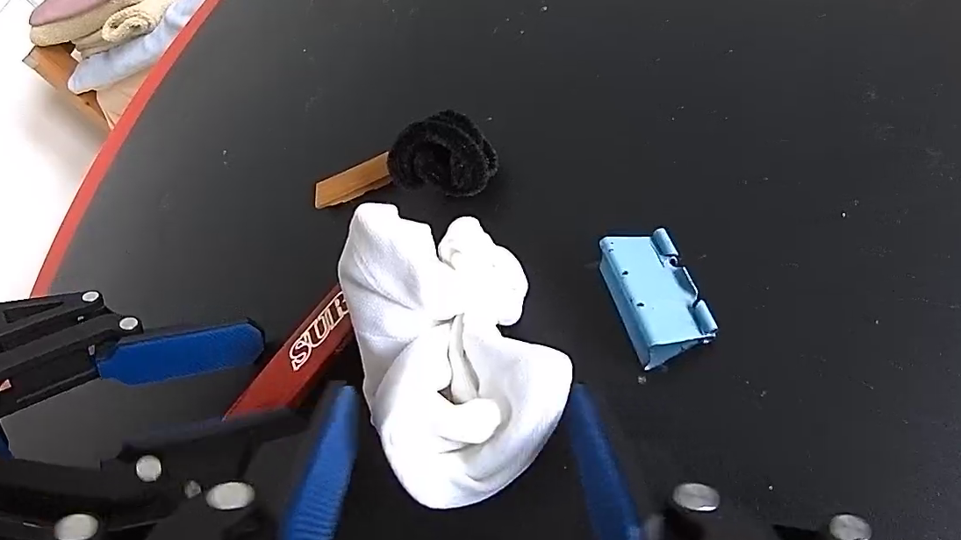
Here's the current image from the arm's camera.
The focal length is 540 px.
**What's the actual width across the small black knot at column 441, row 150, in cm?**
3.3 cm

**What's the depth to the small blue scrap at column 666, row 316, in cm?**
11.7 cm

**Need depth of the small black knot at column 441, row 150 from the camera. [cm]**
16.6 cm

